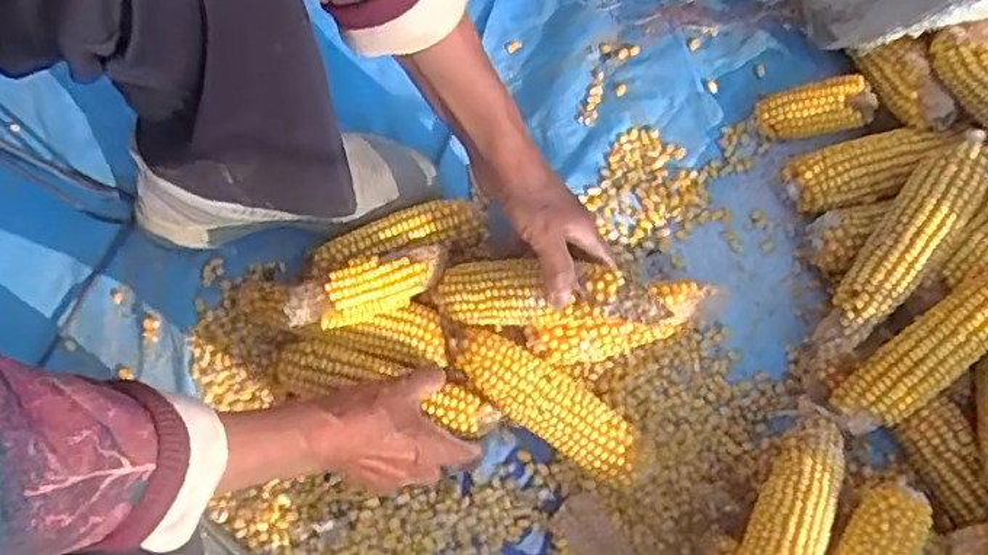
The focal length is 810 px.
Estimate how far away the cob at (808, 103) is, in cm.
62.2
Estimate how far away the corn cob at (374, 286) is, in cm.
57.9
